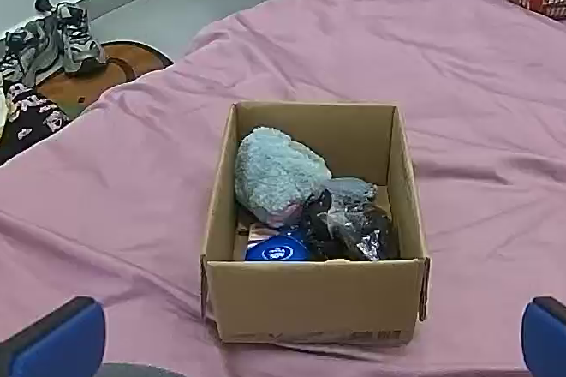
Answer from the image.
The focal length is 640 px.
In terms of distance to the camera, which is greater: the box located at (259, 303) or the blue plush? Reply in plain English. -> That would be the blue plush.
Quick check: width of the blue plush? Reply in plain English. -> The blue plush: about 2.9 inches.
